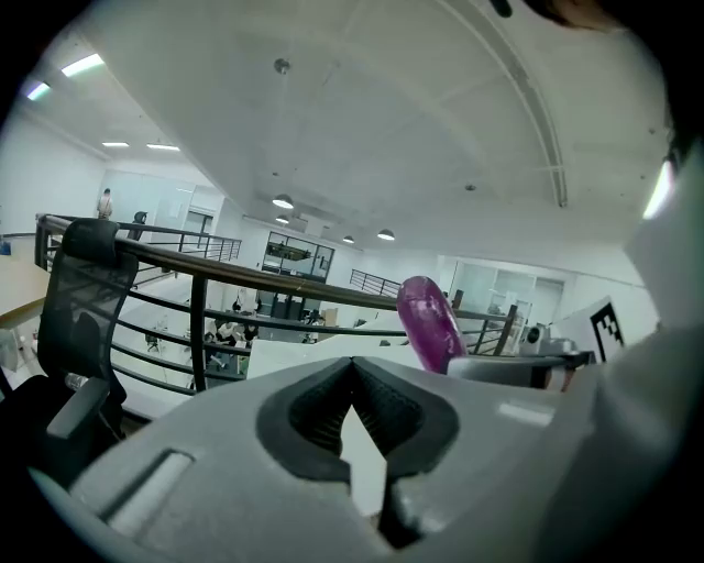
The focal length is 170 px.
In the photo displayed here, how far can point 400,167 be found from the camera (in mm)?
3075

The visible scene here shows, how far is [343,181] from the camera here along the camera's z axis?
3.97 m

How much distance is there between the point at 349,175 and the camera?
3.67 metres

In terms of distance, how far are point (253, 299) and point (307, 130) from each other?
6.81 m

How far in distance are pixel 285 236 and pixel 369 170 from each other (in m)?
4.73

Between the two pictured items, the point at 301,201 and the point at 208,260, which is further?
the point at 301,201

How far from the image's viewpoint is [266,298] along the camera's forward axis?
24.054 ft

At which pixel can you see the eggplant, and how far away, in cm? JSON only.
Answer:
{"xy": [429, 321], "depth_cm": 12.3}

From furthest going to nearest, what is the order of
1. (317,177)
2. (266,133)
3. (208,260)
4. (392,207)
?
(392,207) → (317,177) → (266,133) → (208,260)

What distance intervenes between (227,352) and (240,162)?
13.400 ft

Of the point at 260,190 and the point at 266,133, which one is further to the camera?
the point at 260,190

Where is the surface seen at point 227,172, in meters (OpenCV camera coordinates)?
(-2.672, -2.306, 2.687)

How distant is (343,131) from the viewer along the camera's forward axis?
2.35 metres

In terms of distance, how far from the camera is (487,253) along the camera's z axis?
4.03 metres

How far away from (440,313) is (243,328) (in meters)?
6.26

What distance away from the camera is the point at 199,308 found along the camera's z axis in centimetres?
57.4

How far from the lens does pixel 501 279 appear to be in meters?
4.28

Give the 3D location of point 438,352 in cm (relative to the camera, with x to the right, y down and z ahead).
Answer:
(6.9, 5.8, 11.8)
